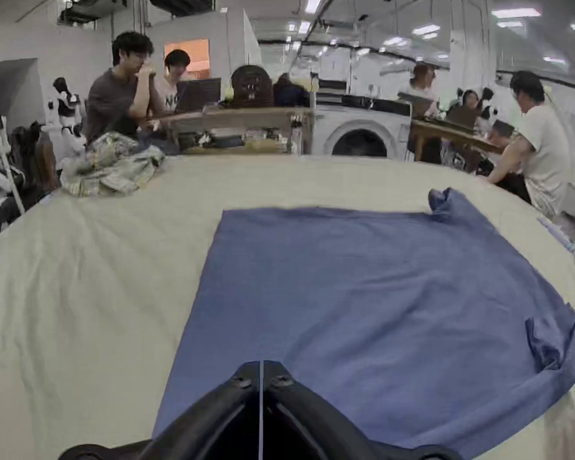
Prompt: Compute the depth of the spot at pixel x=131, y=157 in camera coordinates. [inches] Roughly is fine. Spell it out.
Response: Twenty-seven inches.

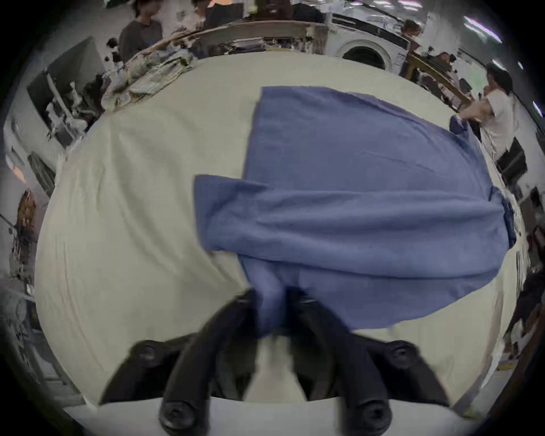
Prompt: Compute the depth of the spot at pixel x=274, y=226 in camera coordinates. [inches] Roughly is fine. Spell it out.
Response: Four inches.

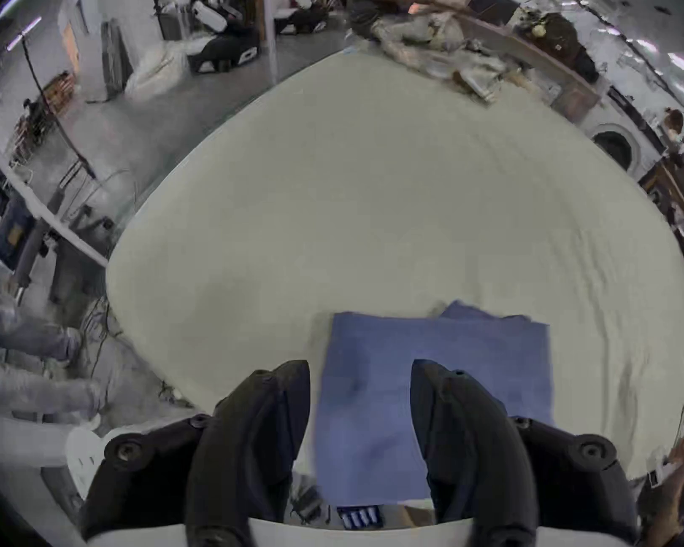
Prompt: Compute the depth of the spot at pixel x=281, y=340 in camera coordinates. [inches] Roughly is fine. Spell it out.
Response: Eight inches.

